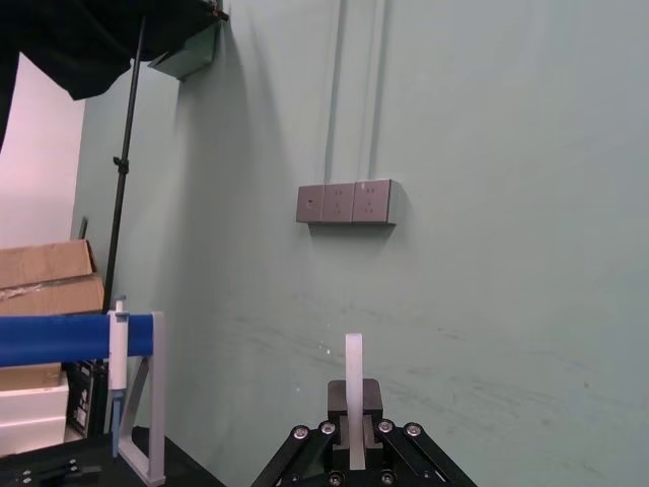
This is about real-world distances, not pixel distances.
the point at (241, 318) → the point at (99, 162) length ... 152cm.
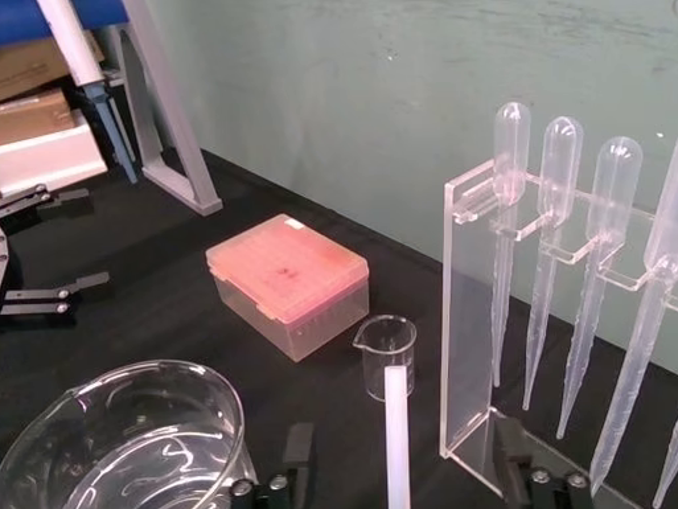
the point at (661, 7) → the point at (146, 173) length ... 62cm.
